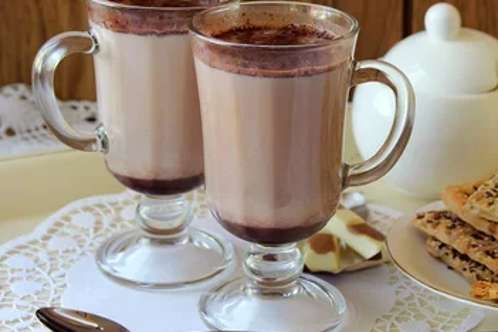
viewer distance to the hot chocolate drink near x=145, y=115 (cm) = 74.3
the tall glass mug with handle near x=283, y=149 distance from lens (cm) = 68.8
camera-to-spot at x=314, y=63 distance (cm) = 67.7
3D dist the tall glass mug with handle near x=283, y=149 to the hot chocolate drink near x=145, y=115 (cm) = 8.9
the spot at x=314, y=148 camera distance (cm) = 69.5
